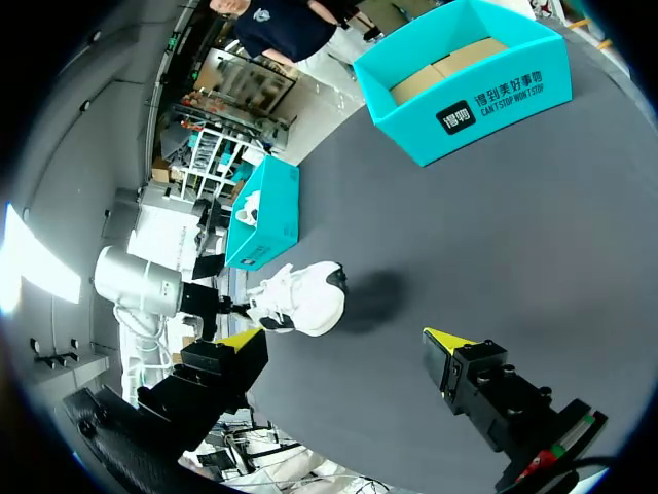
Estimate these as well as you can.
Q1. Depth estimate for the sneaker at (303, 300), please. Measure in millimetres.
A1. about 298 millimetres

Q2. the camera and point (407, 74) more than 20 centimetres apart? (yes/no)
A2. yes

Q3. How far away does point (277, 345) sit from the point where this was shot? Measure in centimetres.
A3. about 65.5 centimetres

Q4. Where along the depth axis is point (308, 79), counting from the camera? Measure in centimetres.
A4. about 330.7 centimetres

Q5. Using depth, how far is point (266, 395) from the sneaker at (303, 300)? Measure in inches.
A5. about 26.7 inches

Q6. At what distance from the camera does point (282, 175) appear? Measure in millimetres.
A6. about 673 millimetres

